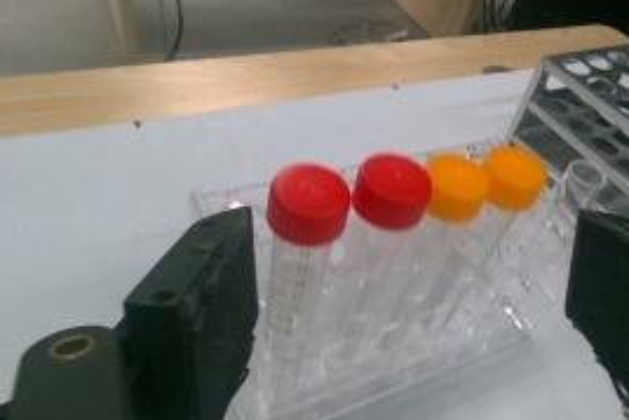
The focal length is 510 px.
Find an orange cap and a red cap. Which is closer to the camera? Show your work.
Orange cap: pixel (458, 181), depth: about 15.1 cm
Red cap: pixel (308, 193), depth: about 12.7 cm
Compare the depths: 12.7 < 15.1
Closer: red cap
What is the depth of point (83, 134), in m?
0.313
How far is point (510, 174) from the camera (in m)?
0.159
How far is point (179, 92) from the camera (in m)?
0.395
